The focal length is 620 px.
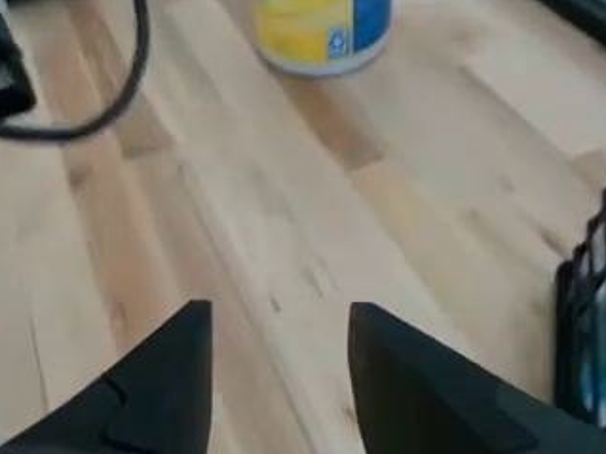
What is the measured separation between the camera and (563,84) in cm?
46.6

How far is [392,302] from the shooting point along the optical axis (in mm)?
359

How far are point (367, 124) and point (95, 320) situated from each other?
0.760 feet

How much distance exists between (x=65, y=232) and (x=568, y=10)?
0.42 m

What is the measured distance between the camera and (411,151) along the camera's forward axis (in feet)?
1.42

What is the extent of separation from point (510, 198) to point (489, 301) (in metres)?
0.08

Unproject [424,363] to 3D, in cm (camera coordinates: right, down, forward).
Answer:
(1.5, 1.7, 8.1)

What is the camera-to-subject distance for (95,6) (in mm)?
571

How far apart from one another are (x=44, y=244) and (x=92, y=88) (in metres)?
0.16

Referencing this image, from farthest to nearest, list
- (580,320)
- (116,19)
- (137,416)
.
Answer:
(116,19) > (580,320) > (137,416)

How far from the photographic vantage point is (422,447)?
0.08m

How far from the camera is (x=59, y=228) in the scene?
0.40m

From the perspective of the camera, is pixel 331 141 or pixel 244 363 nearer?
pixel 244 363

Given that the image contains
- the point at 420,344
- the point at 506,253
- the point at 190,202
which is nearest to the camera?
the point at 420,344

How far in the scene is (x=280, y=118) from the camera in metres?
0.46

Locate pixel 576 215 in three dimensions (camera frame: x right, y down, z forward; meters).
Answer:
(0.162, -0.007, 0.393)

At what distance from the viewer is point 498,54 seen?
0.49 meters

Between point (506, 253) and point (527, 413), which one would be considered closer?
point (527, 413)

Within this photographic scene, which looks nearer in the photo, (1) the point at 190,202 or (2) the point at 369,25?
(1) the point at 190,202

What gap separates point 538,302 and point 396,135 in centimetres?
15.0

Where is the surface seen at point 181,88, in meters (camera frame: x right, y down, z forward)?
(-0.099, -0.112, 0.488)

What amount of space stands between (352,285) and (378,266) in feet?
0.07

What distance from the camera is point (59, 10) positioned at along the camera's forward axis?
573 millimetres
